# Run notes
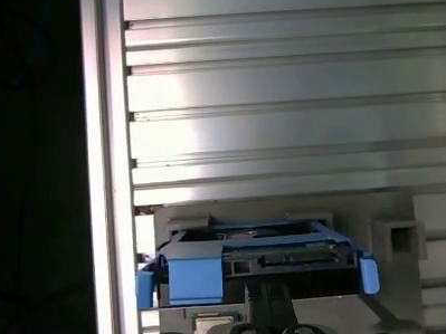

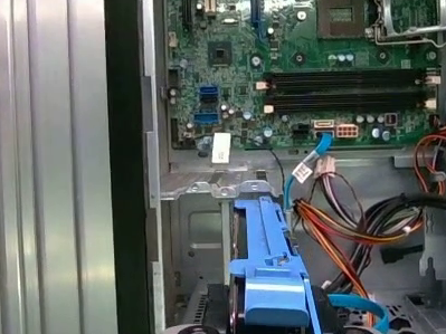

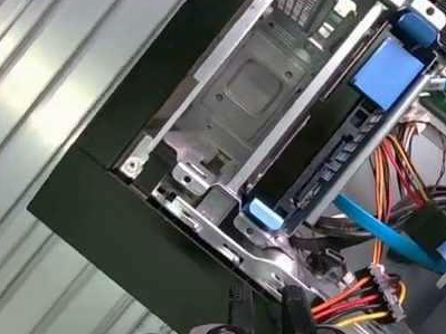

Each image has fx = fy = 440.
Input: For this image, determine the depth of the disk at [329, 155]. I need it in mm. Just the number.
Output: 201
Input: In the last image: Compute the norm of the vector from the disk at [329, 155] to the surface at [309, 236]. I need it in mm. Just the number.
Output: 108
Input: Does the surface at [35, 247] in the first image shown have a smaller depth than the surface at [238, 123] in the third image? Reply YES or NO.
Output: NO
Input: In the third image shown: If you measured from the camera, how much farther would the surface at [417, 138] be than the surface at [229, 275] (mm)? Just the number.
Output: 152
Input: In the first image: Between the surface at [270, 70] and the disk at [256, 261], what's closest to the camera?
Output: disk at [256, 261]
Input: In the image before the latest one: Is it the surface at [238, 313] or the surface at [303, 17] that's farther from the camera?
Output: surface at [303, 17]
